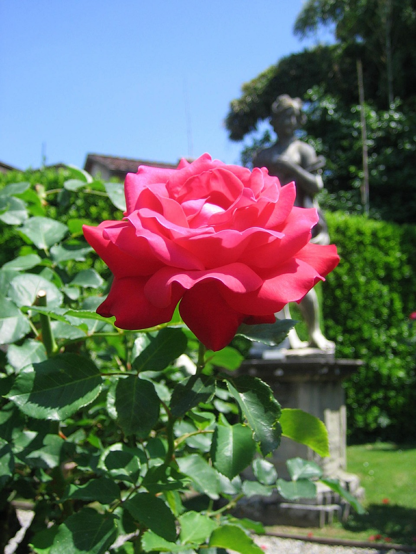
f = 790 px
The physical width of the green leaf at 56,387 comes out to 1.2 inches.
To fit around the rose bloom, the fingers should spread 4.3 inches.
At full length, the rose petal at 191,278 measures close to 2.1 inches.
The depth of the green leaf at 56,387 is 15.7 inches.
